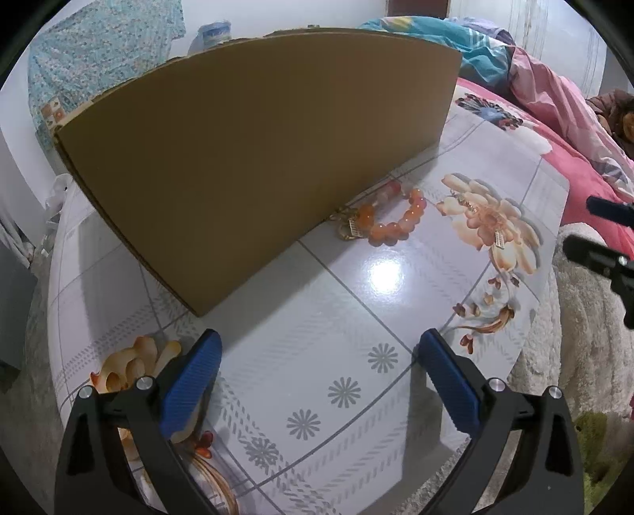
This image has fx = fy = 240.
Q1. Pick the farther one: the spot at pixel <176, 227> or the spot at pixel <422, 73>. Answer in JSON.
A1. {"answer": "spot at pixel <422, 73>"}

Q2. What is the direct line distance between the spot at pixel <457, 315> and the spot at pixel <390, 115>? [inches] Answer in JSON.
A2. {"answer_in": 5.0}

Q3. Quick check: how far is the spot at pixel <176, 227> from the spot at pixel <265, 326>? [inches] Answer in JSON.
A3. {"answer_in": 2.6}

Q4. At what distance from the camera does the spot at pixel <401, 292> appear? [inches] Answer in JSON.
A4. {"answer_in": 5.1}

Q5. What depth does the camera see the spot at pixel <265, 326> at? [inches] Answer in JSON.
A5. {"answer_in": 4.7}

Q6. depth from camera for the spot at pixel <457, 315>
[inches] Answer in JSON.
A6. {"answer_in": 4.7}

Q7. distance camera the spot at pixel <390, 115>
[inches] Answer in JSON.
A7. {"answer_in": 5.0}

Q8. Tell me how far into the scene the spot at pixel <399, 325> sits, measured from the camera. [inches] Answer in JSON.
A8. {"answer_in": 4.7}

